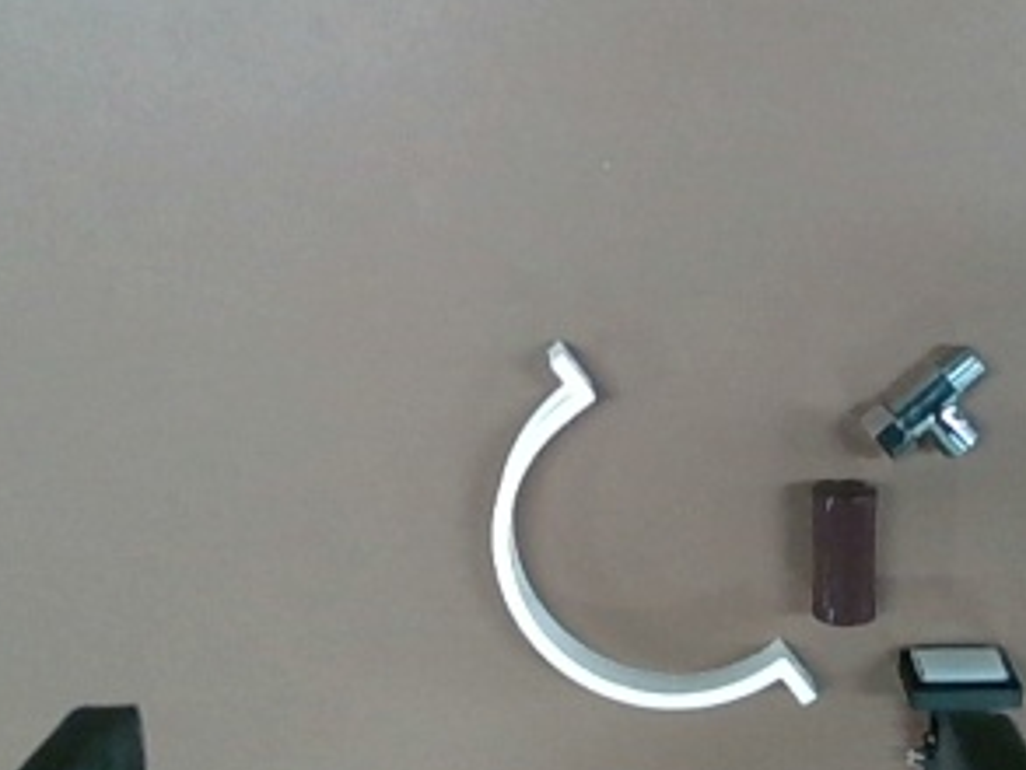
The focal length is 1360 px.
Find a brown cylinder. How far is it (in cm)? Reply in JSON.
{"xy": [845, 505], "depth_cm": 60.6}
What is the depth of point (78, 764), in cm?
13.9
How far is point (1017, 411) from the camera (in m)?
0.624
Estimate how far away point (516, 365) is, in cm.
62.2
